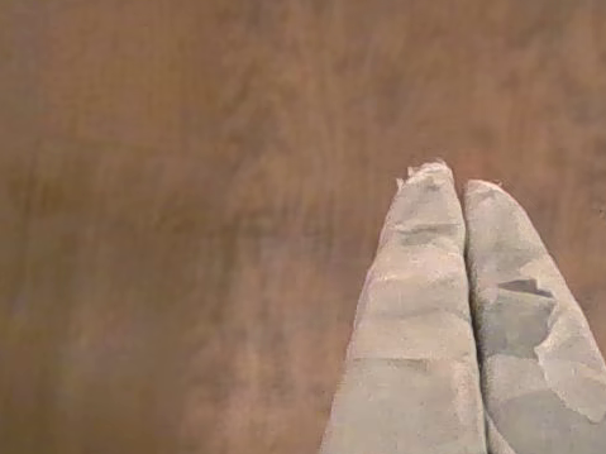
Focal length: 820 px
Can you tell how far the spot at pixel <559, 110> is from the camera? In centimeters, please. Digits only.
55.4
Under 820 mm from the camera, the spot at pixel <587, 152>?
yes
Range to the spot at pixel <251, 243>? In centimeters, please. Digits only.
58.1
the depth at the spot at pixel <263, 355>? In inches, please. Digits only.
22.8
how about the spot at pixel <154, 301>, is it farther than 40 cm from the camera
yes
